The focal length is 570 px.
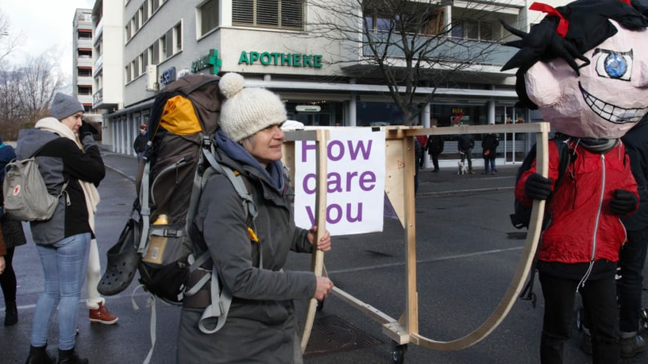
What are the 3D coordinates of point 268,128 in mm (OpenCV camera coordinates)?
(-217, -211, 2216)

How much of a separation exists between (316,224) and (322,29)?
61.6ft

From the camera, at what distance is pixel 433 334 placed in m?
4.60

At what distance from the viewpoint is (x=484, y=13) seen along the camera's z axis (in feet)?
69.8

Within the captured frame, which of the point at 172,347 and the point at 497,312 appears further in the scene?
the point at 172,347

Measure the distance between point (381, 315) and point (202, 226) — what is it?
2355mm

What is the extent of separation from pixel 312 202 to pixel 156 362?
1613 mm

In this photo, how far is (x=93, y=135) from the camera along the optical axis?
4.62 metres

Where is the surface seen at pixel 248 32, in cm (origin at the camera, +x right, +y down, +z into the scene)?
(-286, -562, 2136)

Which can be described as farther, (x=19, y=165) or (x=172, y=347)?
(x=172, y=347)

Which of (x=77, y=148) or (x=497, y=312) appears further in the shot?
(x=77, y=148)

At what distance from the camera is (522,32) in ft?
9.90

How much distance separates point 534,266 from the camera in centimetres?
319

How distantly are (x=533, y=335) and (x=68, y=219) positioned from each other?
11.9ft

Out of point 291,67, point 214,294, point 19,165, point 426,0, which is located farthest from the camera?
point 291,67

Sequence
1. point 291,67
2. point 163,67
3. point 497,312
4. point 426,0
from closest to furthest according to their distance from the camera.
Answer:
1. point 497,312
2. point 426,0
3. point 291,67
4. point 163,67

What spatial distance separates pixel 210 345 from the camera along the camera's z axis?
2.10 metres

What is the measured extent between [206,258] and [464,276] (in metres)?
4.80

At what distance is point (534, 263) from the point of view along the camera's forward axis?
10.5ft

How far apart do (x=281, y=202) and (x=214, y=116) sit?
1.90ft

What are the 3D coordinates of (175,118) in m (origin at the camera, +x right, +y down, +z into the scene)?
(-0.65, -0.28, 2.48)

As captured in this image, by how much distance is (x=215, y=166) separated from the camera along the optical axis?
2.11 meters

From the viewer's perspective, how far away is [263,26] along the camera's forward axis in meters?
21.7
